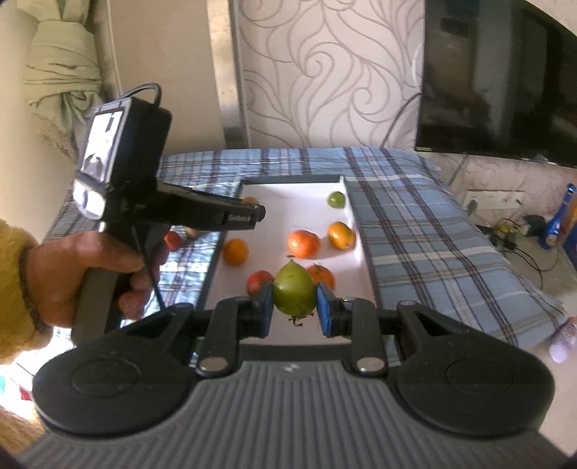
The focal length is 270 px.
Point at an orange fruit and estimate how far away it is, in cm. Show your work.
Location: (235, 253)
Endpoints: (232, 265), (239, 239)
Size in the image = sqrt((239 - 232)**2 + (265 - 239)**2) = 27 px
Real size ~ 3.3 cm
Depth = focal length * real size / size in the image = 270 * 3.3 / 27 = 33.0 cm
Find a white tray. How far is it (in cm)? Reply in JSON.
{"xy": [293, 206], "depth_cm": 43.0}
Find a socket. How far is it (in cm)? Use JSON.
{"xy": [487, 199], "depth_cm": 81.9}
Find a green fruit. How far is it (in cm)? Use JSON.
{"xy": [293, 287], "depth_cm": 12.2}
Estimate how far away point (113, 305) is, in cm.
14.7
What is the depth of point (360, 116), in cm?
67.8
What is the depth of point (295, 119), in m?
0.69
